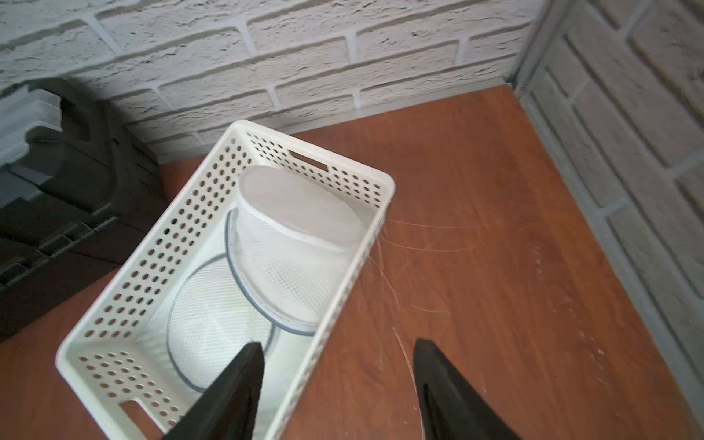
With 0.066 meters more along my pointing direction, would I still be short of the laundry bag at [294, 243]? -> Yes
Tell me the along-axis distance from the gripper's tips to the white perforated basket at [151, 243]. Use a full sentence. -> The approach-axis offset between the TCP and the white perforated basket at [151, 243] is 0.201 meters.
Estimate the left/right move needed to align the gripper with the laundry bag at [294, 243]. Use a full sentence. -> The sideways correction needed to align the end effector with the laundry bag at [294, 243] is 0.050 meters to the left.
From the jaws, how far left or right is the white perforated basket at [151, 243]? Use a full sentence. -> The left/right gap between the gripper fingers and the white perforated basket at [151, 243] measures 0.240 meters to the left.
